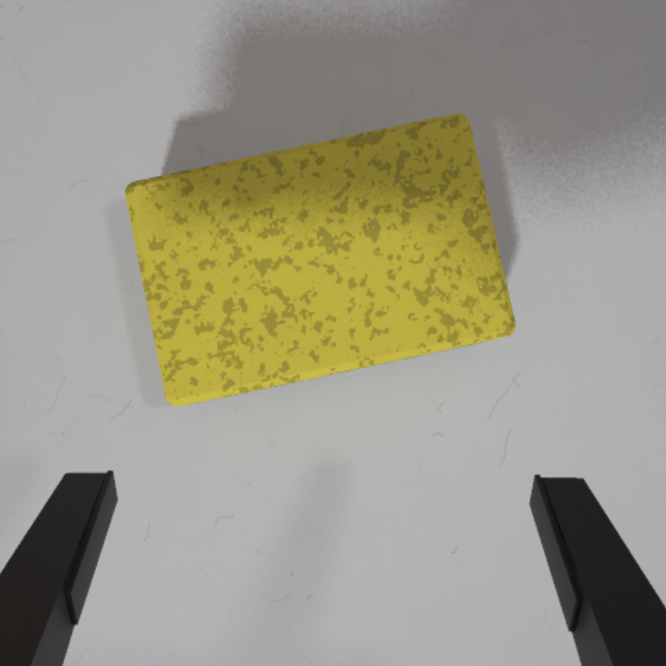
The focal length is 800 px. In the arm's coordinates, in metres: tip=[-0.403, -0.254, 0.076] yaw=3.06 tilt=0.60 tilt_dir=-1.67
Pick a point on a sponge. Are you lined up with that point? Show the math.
Sponge: pixel (318, 260)
Where the gripper would land if it went straight down: (318, 440)
Error right in the image ≈ -0.001 m
Error up in the image ≈ 0.052 m
Image right, in the arm's axes = (cos(yaw), sin(yaw)) = (cos(3.06), sin(3.06)) = (-0.997, 0.082)
Image up, in the arm's axes = (-sin(yaw), cos(yaw)) = (-0.082, -0.997)
Move = error right × image right + error up × image up = -0.001 × (-0.997, 0.082) + 0.052 × (-0.082, -0.997) = (-0.003, -0.052) m
Target = tip + move = (-0.403, -0.254) + (-0.003, -0.052) = (-0.406, -0.306) m
Length of the move = √((-0.003)² + (-0.052)²) = 0.052 m
Lined up (within 0.02 m)? 0.052 ≥ 0.02, so no
